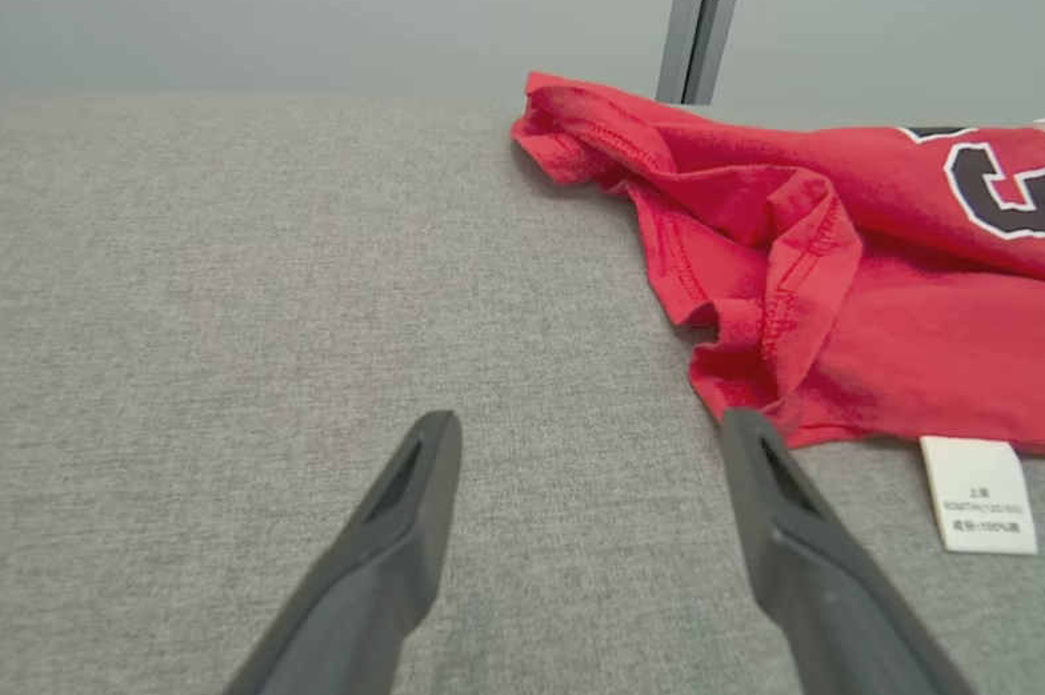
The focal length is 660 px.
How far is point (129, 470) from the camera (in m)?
0.149
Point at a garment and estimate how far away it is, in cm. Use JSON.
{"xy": [988, 284], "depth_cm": 21.8}
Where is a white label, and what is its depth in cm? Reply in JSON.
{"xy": [983, 510], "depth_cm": 16.8}
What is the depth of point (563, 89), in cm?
26.0
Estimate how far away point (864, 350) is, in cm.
18.7
